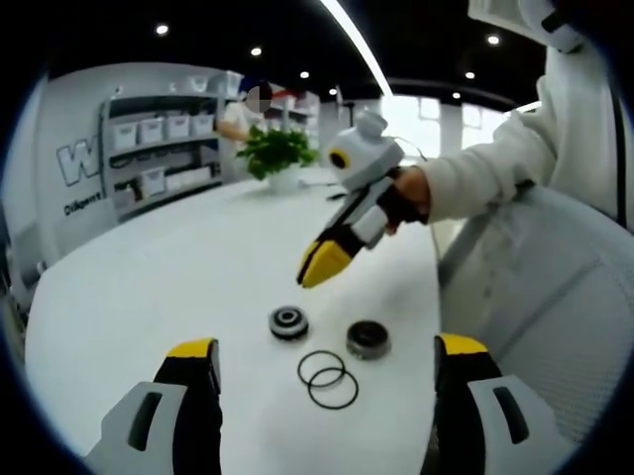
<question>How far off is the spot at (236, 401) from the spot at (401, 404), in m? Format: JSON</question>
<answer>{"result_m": 0.142}</answer>
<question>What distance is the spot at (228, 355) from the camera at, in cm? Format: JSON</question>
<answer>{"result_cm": 17.9}</answer>
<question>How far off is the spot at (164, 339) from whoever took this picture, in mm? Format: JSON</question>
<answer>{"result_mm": 182}</answer>
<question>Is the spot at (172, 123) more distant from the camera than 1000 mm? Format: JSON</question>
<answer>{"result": true}</answer>
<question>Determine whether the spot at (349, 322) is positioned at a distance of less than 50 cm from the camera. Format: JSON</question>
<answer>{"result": true}</answer>
